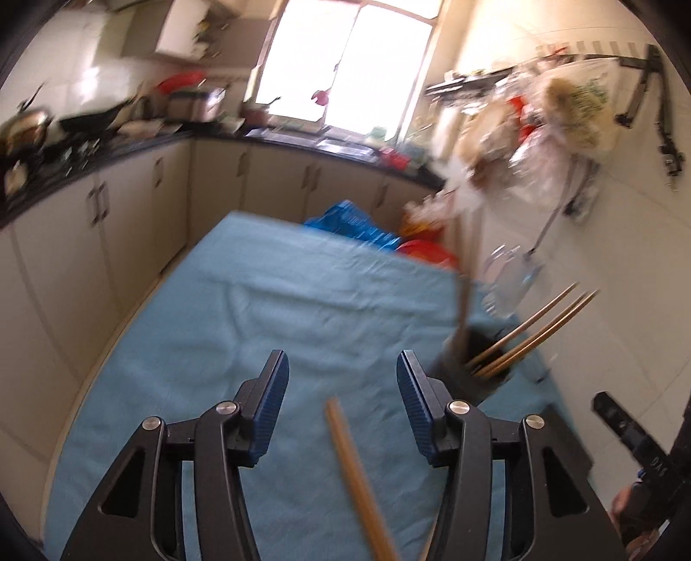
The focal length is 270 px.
Distance of the surface at 137,353 relative to the loose chopstick at 352,471? -> Roughly 250 millimetres.
How far from the camera would you say the loose chopstick at 352,471 is? -> Roughly 200 millimetres.
Which one is closer up, the surface at 137,353 or the surface at 169,314? -> The surface at 137,353.
Say whether the surface at 388,420 is located less than 200 millimetres from the camera that shot this. Return a boolean. -> False
From this vantage point, how far off is the surface at 533,295? -> Roughly 636 millimetres.
Please tell me the depth of the surface at 473,353 as seen from the camera. -> Roughly 269 millimetres.
Compare the surface at 138,371 with the surface at 327,171: which one is closer to the camera? -> The surface at 138,371.
